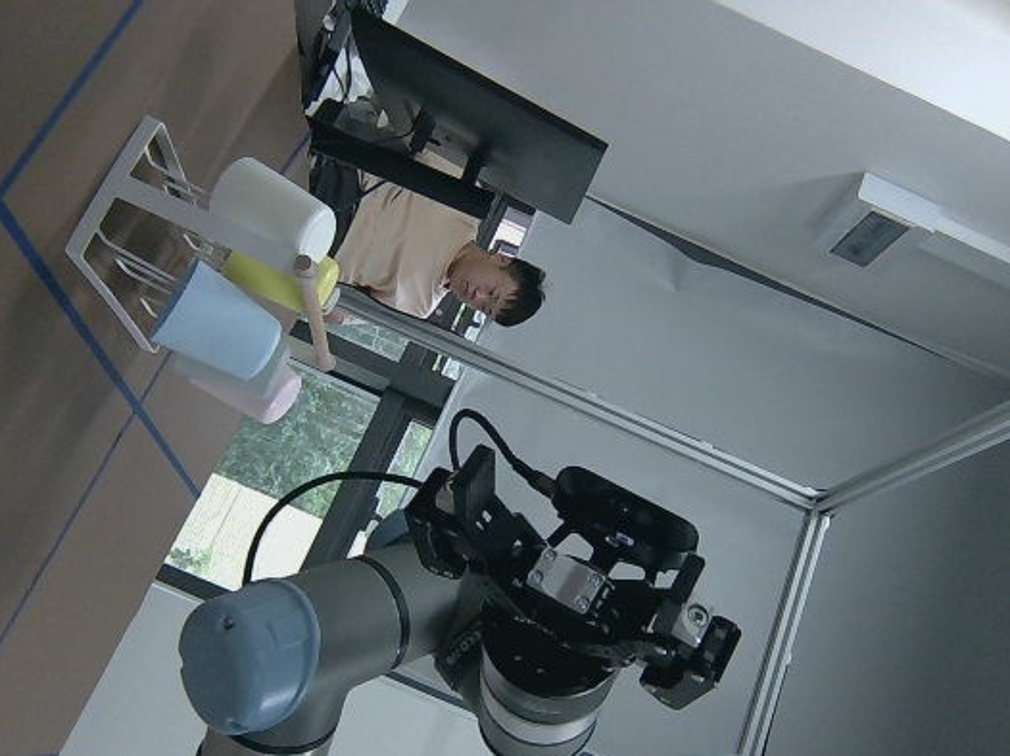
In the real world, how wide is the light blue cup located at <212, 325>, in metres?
~0.081 metres
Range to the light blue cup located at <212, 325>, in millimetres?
~695 millimetres
